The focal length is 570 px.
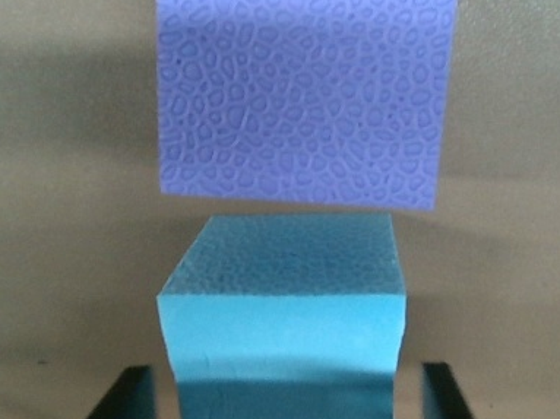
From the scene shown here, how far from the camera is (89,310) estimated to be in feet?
0.664

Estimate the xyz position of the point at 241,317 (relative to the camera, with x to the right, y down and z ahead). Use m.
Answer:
(-0.008, 0.024, 0.128)

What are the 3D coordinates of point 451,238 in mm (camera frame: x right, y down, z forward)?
(55, 9, 179)

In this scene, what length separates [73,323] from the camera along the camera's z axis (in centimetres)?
20.5

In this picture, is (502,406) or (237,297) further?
(502,406)

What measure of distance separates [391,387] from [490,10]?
107mm

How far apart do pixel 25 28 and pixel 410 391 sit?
0.172 m

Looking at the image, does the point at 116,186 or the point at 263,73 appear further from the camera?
the point at 116,186

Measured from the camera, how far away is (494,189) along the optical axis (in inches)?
6.78

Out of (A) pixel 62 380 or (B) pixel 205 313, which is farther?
(A) pixel 62 380

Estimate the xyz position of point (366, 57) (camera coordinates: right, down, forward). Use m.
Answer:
(0.017, -0.030, 0.109)

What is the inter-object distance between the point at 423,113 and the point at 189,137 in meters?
0.048

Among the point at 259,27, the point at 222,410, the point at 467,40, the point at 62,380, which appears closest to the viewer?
the point at 259,27

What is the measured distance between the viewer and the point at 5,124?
0.604 feet

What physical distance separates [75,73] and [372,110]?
0.105 m

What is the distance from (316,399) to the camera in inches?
5.23

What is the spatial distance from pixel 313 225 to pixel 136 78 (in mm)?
71

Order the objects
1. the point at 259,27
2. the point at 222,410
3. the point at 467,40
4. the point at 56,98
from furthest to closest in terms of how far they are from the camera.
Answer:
1. the point at 56,98
2. the point at 467,40
3. the point at 222,410
4. the point at 259,27

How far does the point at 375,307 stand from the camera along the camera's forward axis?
12.2cm

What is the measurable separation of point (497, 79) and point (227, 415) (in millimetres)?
119

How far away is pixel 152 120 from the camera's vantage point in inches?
7.00

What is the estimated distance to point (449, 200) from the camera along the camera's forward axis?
0.175m

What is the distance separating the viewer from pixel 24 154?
186mm
